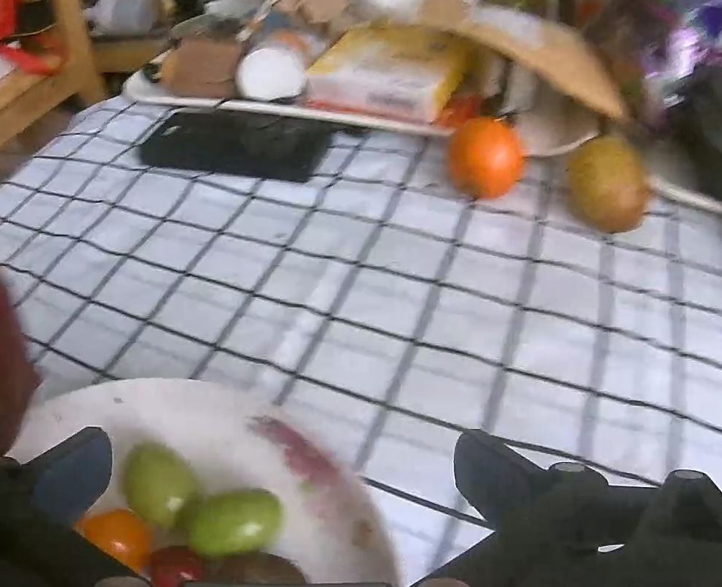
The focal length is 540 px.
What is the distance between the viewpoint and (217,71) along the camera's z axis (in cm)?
42.9

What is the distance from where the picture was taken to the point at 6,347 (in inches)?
5.24

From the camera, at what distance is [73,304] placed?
302 mm

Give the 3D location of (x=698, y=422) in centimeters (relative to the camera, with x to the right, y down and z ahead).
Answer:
(17.1, 6.2, 23.3)

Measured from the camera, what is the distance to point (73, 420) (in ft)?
0.707

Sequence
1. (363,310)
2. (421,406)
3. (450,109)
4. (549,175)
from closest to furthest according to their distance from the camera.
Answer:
(421,406) → (363,310) → (549,175) → (450,109)

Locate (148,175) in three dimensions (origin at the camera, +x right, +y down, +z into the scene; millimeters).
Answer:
(-159, -91, 389)

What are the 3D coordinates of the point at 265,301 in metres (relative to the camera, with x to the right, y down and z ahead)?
(-0.052, 0.004, 0.299)

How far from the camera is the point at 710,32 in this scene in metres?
0.324

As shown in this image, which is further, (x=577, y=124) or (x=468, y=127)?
(x=577, y=124)

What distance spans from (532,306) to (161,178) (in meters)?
0.274

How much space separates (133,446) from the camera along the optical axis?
220 millimetres

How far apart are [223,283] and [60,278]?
11.4 centimetres

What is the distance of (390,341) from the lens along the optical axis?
27.8 cm

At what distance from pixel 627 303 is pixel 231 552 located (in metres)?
0.241

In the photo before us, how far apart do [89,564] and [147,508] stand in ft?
0.487

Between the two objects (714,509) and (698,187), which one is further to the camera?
(698,187)

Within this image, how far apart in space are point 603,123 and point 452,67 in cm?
13.0

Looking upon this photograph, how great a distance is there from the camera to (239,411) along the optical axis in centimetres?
21.9

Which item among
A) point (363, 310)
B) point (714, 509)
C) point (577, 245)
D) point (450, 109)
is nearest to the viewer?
point (714, 509)

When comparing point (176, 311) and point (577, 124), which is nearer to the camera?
point (176, 311)

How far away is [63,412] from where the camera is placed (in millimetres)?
214

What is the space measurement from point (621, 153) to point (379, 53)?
0.224 m
